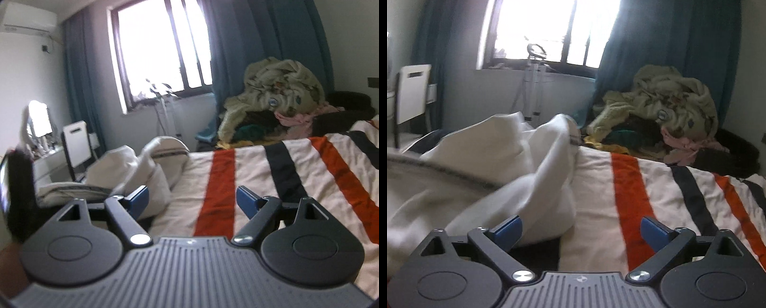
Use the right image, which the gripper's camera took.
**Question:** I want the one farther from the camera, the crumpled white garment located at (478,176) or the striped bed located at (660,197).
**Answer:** the striped bed

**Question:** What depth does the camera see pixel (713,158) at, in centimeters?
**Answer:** 105.0 centimeters

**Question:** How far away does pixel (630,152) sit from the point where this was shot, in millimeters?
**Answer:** 1246 millimeters

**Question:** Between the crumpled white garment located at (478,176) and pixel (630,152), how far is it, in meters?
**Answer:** 1.062 meters

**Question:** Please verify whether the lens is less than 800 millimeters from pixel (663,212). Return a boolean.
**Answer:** true

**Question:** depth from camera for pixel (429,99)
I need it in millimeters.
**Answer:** 1140 millimeters

